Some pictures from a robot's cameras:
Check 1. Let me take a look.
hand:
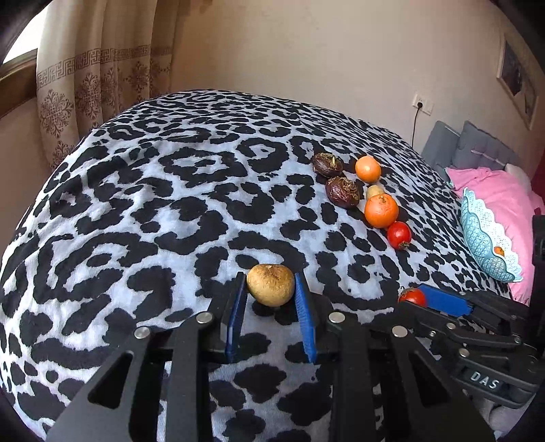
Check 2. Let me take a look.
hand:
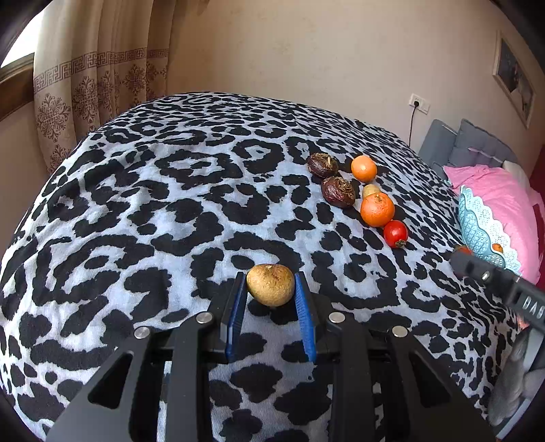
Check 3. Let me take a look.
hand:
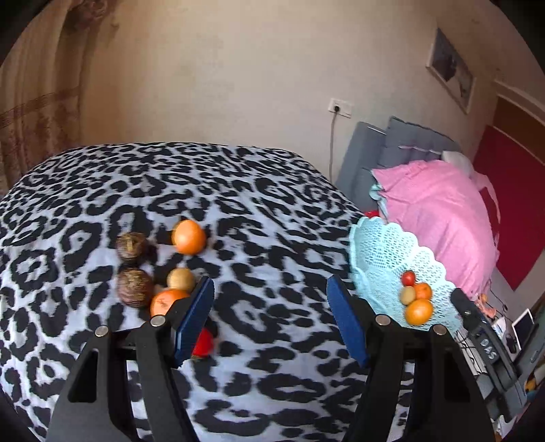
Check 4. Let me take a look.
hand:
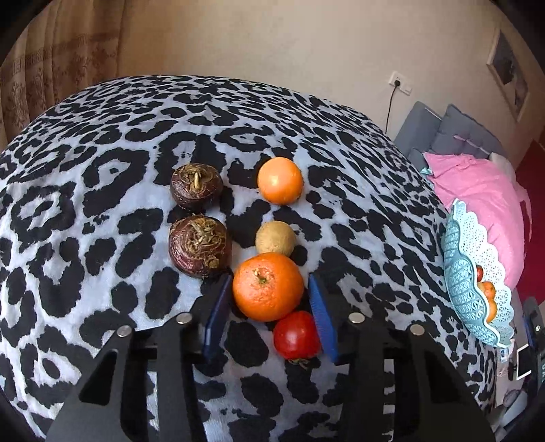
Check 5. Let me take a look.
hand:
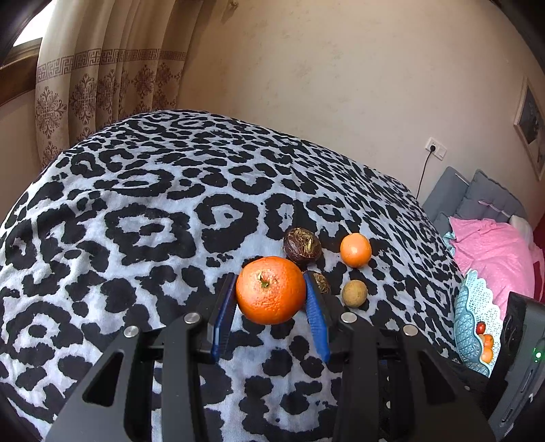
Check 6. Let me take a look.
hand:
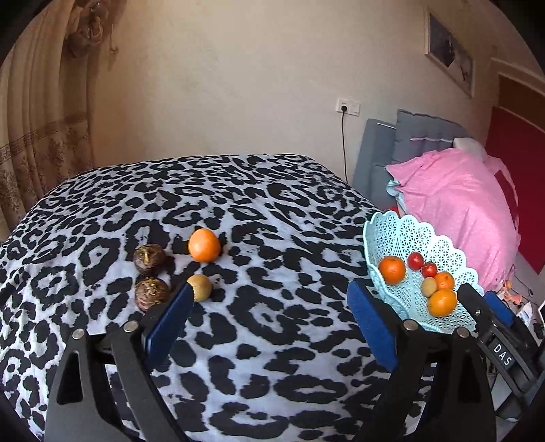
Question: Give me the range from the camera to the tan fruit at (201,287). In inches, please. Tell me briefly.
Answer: 7.4 inches or so.

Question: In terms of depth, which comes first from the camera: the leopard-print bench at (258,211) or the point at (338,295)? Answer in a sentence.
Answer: It's the point at (338,295).

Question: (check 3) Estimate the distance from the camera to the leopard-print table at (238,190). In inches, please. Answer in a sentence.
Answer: I'd estimate 13.8 inches.

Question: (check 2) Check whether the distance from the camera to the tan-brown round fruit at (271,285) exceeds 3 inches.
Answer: yes

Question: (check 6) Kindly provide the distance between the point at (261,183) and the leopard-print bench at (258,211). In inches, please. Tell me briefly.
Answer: Estimated: 4.1 inches.

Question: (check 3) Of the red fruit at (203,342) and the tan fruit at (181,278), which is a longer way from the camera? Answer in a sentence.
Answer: The tan fruit is deeper.

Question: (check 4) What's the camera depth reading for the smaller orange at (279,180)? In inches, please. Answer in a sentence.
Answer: The smaller orange at (279,180) sits about 6.3 inches away.

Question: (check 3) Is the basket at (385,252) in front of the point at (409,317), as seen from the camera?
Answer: no

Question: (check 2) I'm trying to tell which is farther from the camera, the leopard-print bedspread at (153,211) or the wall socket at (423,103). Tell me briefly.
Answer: Looks like the wall socket.

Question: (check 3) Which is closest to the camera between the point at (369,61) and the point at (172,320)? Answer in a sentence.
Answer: The point at (172,320) is nearer.

